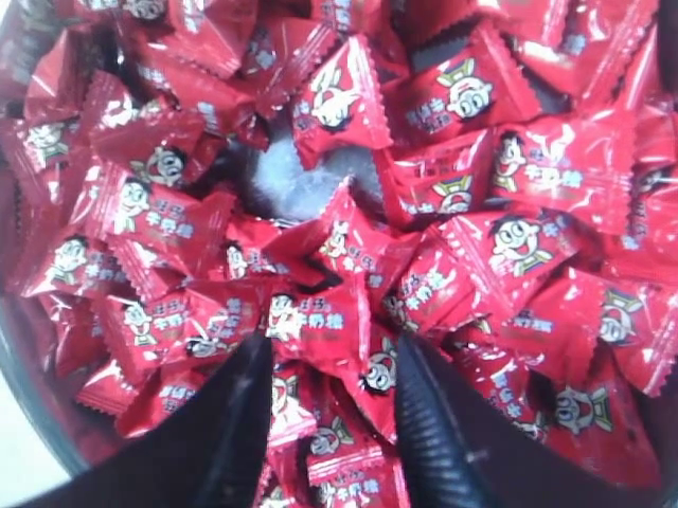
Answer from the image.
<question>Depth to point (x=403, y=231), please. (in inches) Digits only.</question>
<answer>6.4</answer>
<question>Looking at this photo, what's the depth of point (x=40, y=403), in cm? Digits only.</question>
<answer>18.4</answer>
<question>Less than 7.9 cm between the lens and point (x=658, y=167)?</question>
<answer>nope</answer>
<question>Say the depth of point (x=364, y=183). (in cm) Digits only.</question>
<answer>16.7</answer>
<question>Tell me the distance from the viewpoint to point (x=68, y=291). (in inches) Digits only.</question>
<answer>6.9</answer>
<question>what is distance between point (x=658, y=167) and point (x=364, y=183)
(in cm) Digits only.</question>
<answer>8.0</answer>
